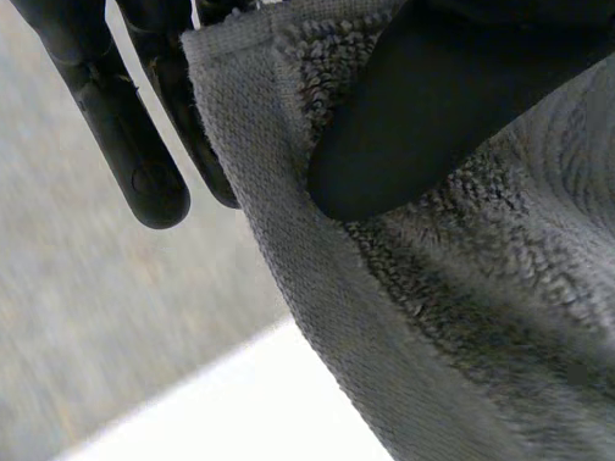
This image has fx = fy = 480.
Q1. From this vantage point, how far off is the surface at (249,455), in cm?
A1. 42.0

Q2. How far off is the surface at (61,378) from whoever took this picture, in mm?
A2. 556

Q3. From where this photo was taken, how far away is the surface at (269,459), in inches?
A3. 16.0

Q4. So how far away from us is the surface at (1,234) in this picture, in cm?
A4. 52.1

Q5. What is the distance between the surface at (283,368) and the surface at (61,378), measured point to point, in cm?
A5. 26.4

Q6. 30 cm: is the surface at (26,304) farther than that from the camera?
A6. yes

